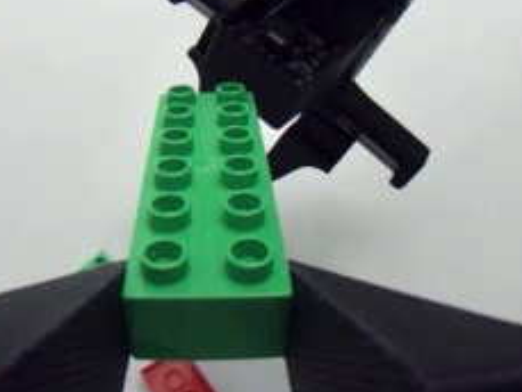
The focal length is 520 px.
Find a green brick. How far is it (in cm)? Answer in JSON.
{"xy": [206, 290], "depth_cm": 9.4}
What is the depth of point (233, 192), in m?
0.115
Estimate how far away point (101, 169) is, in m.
0.370
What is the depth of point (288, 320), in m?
0.094
